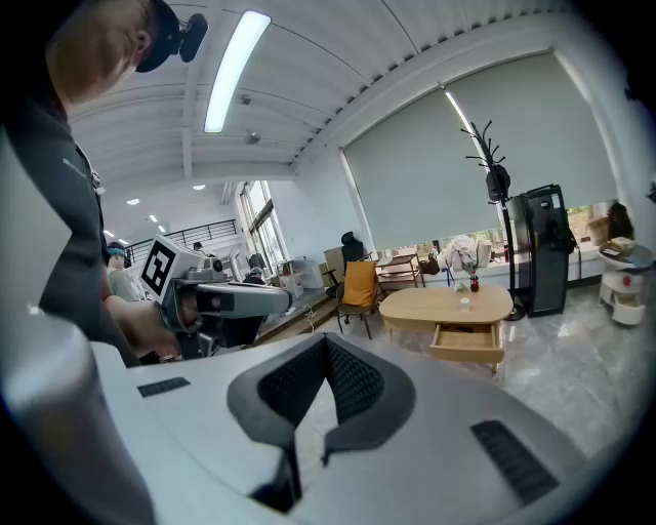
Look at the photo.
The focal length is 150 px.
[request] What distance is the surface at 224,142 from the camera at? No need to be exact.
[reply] ~1.59 m
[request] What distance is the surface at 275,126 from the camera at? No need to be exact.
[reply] ~1.73 m
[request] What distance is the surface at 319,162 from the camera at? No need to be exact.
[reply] ~2.47 m
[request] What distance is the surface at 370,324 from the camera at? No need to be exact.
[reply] ~1.82 m
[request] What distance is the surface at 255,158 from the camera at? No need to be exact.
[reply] ~2.24 m
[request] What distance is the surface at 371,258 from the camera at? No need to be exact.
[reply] ~2.18 m
